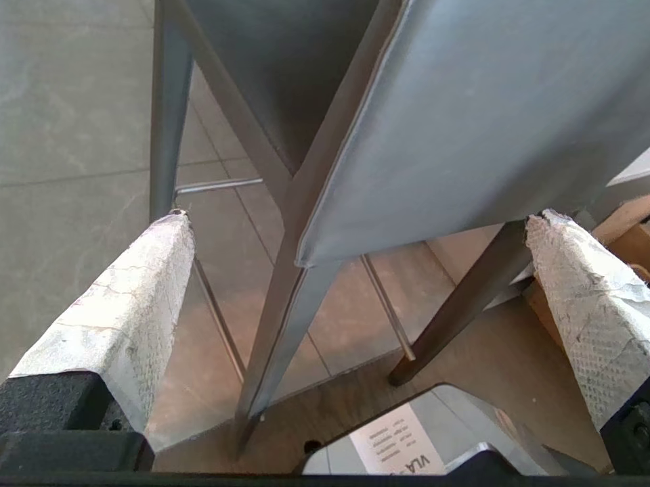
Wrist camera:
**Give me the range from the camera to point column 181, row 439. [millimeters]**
701

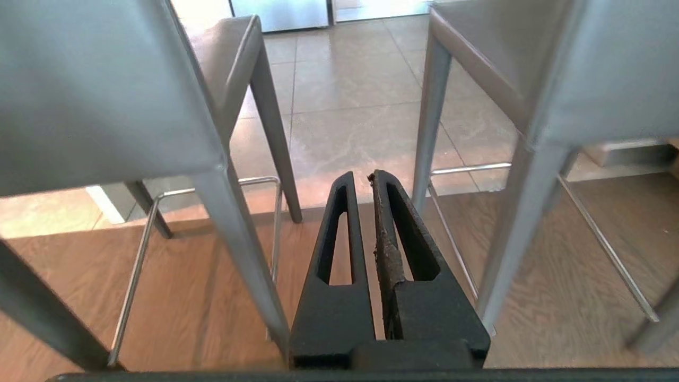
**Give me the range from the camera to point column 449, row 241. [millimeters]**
923

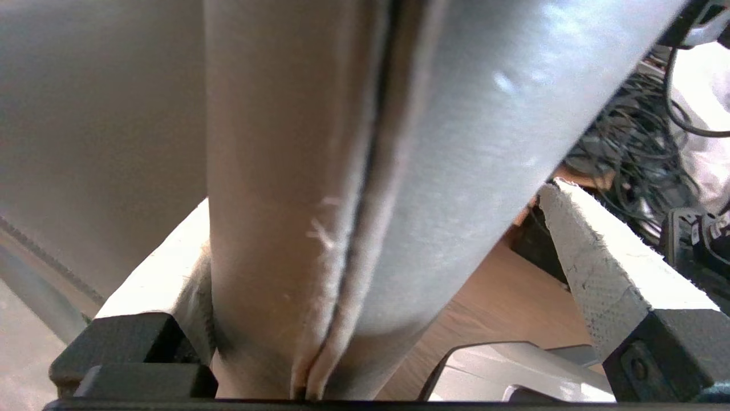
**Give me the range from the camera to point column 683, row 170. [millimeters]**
800

